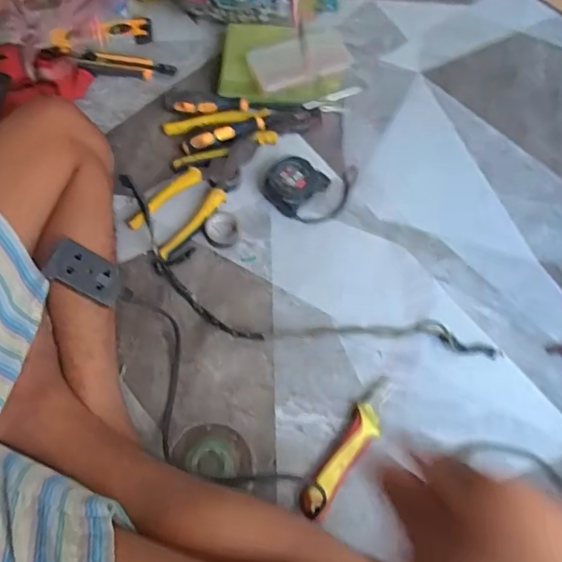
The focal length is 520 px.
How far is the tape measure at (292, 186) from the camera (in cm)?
66.0
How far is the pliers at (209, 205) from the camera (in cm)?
66.4
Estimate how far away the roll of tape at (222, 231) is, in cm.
64.5
